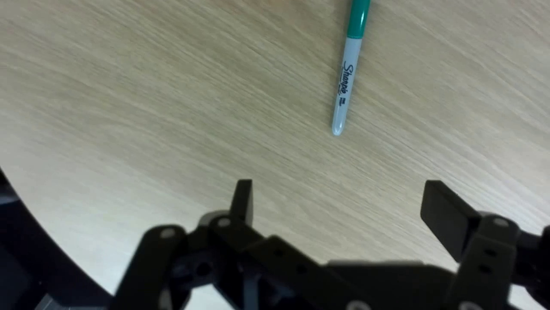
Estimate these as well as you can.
Does the pen @ 350,64 fall at a range of less than 370mm from the camera? (yes/no) Answer: Yes
Could you work out the distance between the surface at 123,256 and the pen @ 350,64? Tell me briefly. Answer: Close to 363mm.
The surface at 259,173 from the surface at 353,111, distance? Tell me briefly. Answer: Roughly 112mm.
Estimate depth: the surface at 312,229. Tell me briefly. Answer: Approximately 356mm.
